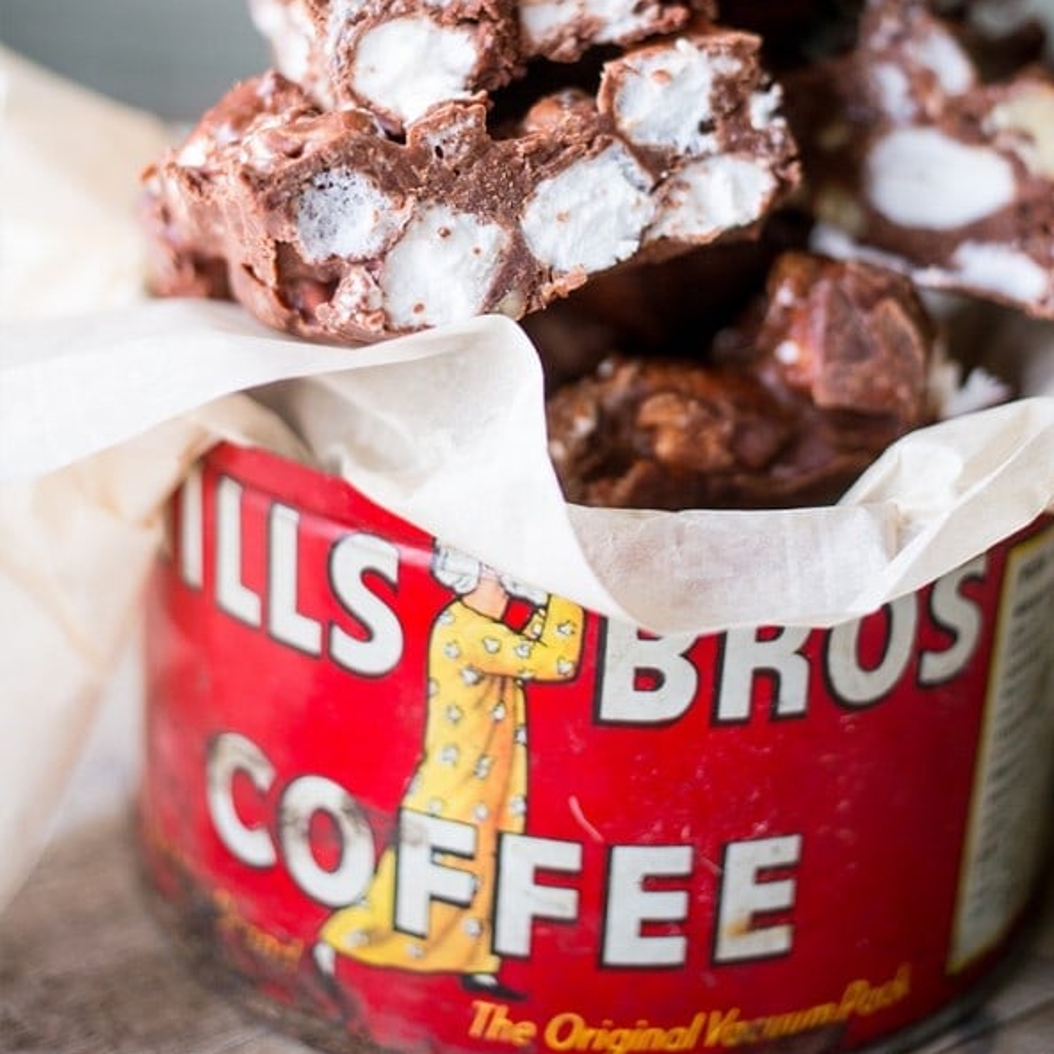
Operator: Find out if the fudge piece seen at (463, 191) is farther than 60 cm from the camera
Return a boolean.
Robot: false
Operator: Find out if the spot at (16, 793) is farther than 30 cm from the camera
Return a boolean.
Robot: true
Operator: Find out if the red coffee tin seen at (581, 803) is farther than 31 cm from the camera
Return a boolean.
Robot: true
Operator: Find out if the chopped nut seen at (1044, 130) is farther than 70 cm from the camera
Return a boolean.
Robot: false
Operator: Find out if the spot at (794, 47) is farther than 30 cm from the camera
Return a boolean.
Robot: true
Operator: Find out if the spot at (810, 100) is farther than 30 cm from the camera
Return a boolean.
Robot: true
